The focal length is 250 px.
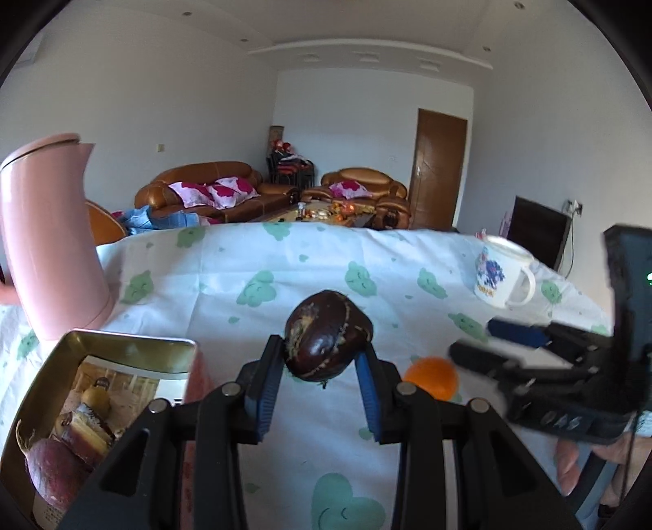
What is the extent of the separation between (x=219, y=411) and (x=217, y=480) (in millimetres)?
26

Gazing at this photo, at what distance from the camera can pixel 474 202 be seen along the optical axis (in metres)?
3.127

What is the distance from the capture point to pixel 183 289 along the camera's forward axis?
29.6cm

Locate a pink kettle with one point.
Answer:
(49,245)

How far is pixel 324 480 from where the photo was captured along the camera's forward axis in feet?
0.394

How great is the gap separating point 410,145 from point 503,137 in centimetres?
169.3

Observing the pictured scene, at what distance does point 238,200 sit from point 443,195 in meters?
3.293

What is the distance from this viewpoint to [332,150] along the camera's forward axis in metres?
3.927

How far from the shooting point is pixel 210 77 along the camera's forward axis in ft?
7.422

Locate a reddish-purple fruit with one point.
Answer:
(53,473)

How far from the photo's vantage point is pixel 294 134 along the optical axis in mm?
3993

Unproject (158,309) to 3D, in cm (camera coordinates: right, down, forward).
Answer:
(-19.3, 3.6, 25.5)

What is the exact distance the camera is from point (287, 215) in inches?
77.06

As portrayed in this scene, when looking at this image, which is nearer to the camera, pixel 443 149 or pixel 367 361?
pixel 367 361

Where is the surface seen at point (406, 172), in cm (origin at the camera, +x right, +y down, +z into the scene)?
(147.6, -178.3, 373.0)

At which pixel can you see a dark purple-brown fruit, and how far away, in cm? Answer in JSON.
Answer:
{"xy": [328, 334], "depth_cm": 9.8}

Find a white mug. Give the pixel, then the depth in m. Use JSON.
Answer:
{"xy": [501, 277], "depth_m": 0.308}

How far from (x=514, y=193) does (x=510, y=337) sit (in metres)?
2.881

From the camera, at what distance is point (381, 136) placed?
359.9cm

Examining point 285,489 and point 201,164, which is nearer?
point 285,489

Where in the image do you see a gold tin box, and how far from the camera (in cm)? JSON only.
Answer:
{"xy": [121, 347], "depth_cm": 15.5}
